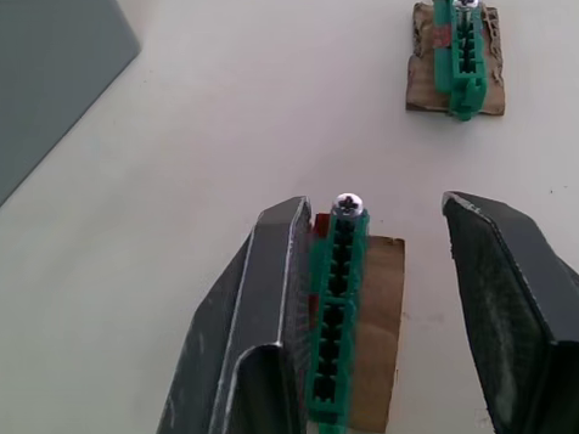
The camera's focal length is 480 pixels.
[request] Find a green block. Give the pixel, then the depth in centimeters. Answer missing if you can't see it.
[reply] x=336, y=311, 10 cm
